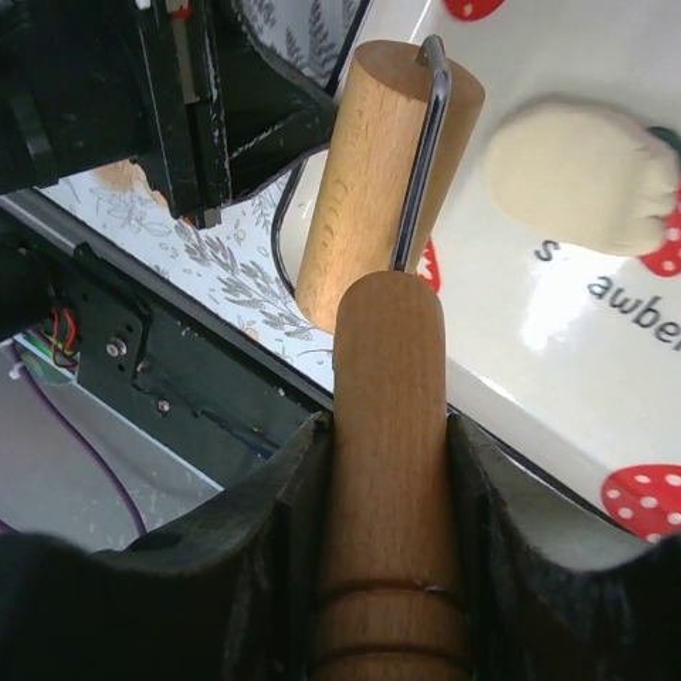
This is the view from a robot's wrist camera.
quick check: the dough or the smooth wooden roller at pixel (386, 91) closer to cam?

the smooth wooden roller

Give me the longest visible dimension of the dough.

8.5cm

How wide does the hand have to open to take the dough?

5.9cm

